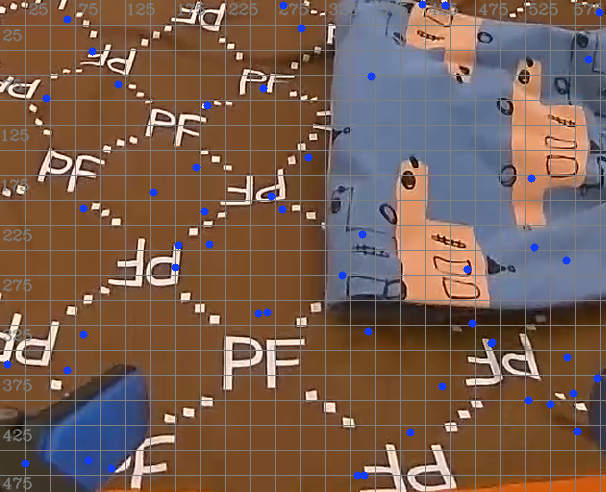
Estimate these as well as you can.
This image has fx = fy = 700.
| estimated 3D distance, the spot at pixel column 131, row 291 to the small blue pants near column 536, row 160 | 0.20 m. |
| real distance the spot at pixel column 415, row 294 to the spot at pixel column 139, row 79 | 0.25 m. |
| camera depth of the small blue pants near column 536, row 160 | 0.33 m. |
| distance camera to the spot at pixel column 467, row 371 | 0.28 m. |
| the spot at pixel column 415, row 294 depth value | 0.28 m. |
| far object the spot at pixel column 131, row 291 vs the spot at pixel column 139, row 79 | The spot at pixel column 139, row 79. |
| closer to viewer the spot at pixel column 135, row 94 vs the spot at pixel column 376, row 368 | The spot at pixel column 376, row 368. |
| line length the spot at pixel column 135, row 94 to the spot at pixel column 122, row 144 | 0.05 m. |
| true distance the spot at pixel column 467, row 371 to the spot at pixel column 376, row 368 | 0.04 m. |
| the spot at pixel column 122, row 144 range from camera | 0.38 m. |
